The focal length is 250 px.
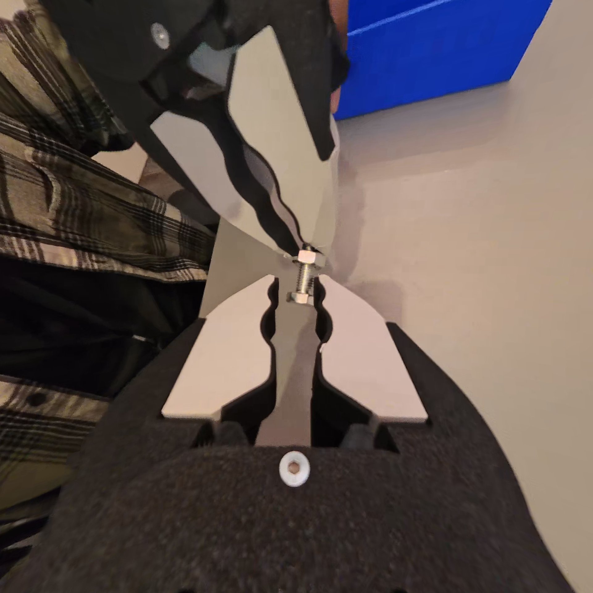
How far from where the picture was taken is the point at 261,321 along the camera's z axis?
9.3 centimetres

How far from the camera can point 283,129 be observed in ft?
0.30

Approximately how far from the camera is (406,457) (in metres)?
0.05

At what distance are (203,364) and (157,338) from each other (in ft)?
1.05

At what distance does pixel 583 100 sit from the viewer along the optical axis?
26.2 cm

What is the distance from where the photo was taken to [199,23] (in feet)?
0.24

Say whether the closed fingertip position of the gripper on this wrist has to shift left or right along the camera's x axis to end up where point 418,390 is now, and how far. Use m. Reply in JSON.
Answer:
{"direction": "right", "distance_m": 0.034}

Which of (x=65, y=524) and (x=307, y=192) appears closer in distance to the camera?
(x=65, y=524)

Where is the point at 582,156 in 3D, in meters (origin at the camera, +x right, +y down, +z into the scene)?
(0.284, -0.139, 0.247)

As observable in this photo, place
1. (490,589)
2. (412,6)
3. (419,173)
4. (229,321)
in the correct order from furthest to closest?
1. (412,6)
2. (419,173)
3. (229,321)
4. (490,589)

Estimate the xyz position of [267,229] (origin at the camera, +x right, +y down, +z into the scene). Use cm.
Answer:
(-1.5, -3.6, 13.2)

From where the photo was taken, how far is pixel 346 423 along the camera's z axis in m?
0.07

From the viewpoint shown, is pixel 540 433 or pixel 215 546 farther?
pixel 540 433

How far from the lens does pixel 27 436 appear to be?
232 mm

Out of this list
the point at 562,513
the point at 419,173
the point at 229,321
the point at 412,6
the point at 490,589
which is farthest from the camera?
the point at 412,6

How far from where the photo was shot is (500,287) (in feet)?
0.78

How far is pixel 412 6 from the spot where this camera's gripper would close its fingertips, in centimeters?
51.8

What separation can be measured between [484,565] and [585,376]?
259mm

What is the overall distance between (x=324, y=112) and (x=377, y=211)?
0.24 m

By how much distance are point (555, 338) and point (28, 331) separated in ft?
1.59

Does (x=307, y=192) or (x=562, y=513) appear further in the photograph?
(x=562, y=513)

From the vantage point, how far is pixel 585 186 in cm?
23.8

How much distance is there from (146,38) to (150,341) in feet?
1.08

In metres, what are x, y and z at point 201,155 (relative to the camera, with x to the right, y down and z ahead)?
(-0.042, -0.062, 0.109)

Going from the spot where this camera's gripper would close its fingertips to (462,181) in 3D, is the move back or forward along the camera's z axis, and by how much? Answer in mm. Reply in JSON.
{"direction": "forward", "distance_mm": 136}

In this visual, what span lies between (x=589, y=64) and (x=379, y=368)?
1.472 ft

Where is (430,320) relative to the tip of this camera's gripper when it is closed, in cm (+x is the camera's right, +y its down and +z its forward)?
(13.4, 3.3, 10.5)
